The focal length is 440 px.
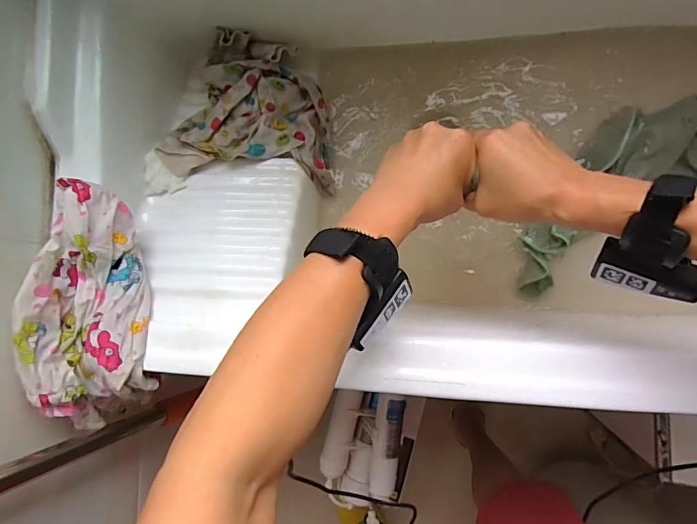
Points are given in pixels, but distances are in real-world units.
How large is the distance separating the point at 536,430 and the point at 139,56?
1.170 m

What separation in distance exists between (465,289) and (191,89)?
467mm

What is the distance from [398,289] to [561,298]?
30.8 centimetres

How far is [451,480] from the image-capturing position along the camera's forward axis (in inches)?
44.47

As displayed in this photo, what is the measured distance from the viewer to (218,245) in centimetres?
49.4

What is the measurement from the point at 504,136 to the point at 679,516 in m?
1.081

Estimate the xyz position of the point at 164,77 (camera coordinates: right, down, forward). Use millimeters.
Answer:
(-232, -233, 554)

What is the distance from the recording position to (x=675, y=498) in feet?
3.172

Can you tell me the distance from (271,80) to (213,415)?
45.3 centimetres

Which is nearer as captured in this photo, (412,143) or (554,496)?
(412,143)

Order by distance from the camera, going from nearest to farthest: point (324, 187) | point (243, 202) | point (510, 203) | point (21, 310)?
point (510, 203) < point (21, 310) < point (243, 202) < point (324, 187)

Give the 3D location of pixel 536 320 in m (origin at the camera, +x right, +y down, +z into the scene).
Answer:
(0.221, 0.069, 0.517)

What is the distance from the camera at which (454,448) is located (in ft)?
3.734

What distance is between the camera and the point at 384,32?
583 millimetres

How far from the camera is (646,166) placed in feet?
1.734

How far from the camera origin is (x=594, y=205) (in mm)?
303

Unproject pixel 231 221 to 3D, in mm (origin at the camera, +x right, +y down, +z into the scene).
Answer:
(-136, -47, 508)

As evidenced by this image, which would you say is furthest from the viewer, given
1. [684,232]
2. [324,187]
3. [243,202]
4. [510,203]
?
[324,187]

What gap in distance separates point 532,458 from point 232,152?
1.047 m

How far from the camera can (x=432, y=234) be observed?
56.6 cm

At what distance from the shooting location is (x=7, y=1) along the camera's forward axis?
410 millimetres

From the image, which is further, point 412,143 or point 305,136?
point 305,136

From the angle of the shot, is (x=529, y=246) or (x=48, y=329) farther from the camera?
(x=529, y=246)
